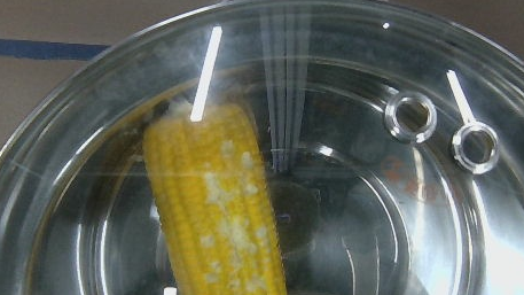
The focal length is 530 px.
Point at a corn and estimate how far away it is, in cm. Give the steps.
Pixel: (219, 225)
Endpoints: (161, 227), (269, 199)
Apparent span = sqrt((269 - 161)^2 + (227 - 199)^2) = 112 px
Real span ≈ 5.0 cm
Depth = focal length * real span / apparent span = 530 * 5.0 / 112 = 23.7 cm
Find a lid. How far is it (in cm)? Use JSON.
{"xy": [477, 248], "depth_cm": 24.4}
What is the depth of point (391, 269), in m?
0.28
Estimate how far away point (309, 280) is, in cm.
28.6
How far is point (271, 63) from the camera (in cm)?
20.1
